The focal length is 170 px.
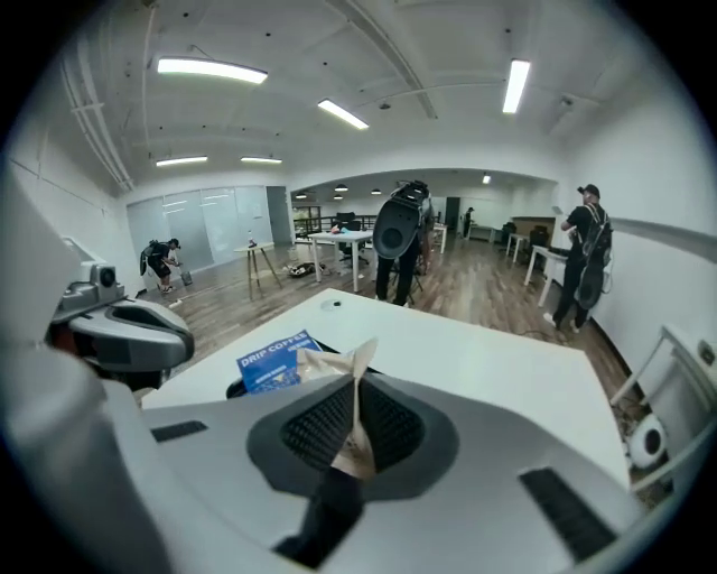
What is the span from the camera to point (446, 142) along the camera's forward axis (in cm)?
263.9

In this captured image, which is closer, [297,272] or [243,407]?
[243,407]

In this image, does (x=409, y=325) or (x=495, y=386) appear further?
(x=409, y=325)

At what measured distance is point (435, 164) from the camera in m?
3.000

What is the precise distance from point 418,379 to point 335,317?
25.0 cm

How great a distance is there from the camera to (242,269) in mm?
3446

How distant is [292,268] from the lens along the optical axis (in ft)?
9.898

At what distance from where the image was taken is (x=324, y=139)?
3.640 m

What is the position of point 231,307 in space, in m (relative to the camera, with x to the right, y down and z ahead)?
(-1.753, 0.227, 1.973)

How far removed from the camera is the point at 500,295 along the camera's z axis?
2.016 m

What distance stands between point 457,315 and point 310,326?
1746 millimetres

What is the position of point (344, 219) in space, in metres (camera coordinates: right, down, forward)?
(-0.255, -1.156, 2.594)

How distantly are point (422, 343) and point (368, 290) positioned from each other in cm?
194.4

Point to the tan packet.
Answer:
(364, 358)

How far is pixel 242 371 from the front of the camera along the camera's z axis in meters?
0.157

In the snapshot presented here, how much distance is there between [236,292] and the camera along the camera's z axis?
2419 millimetres

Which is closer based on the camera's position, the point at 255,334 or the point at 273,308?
the point at 255,334

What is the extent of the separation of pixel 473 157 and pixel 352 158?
2849 millimetres
